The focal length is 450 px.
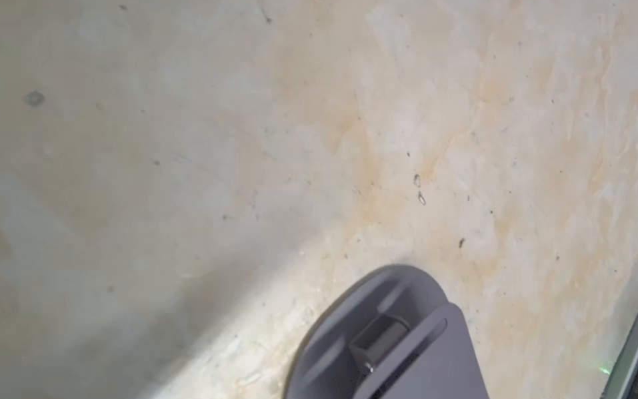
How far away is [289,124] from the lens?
5.46 inches

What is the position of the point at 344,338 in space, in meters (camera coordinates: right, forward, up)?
(0.010, 0.151, -0.044)

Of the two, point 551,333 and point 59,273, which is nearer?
point 59,273

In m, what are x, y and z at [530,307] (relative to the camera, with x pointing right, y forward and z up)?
(0.110, 0.216, -0.053)

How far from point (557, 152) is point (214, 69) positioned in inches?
7.37

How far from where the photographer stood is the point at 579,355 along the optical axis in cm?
24.8

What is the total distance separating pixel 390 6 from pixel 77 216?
0.115 meters

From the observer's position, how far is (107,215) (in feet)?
0.375

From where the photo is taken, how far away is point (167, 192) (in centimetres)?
12.1

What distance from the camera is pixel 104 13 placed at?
11.3 cm

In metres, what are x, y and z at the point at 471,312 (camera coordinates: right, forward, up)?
(0.068, 0.189, -0.047)

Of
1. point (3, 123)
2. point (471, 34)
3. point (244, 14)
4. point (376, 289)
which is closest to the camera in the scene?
point (3, 123)

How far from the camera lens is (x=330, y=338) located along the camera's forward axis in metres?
0.147

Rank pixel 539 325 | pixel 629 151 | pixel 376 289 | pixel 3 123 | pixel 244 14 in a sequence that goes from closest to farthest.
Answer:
pixel 3 123
pixel 244 14
pixel 376 289
pixel 539 325
pixel 629 151

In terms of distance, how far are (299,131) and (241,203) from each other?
0.027 m

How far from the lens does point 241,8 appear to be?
0.130m

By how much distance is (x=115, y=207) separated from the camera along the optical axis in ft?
0.377

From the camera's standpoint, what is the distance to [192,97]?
0.124 meters

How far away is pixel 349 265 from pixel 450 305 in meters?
0.039

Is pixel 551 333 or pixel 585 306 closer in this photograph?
pixel 551 333

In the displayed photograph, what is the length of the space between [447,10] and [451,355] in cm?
12.7

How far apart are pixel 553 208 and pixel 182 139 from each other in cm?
19.3

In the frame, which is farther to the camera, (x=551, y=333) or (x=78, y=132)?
(x=551, y=333)
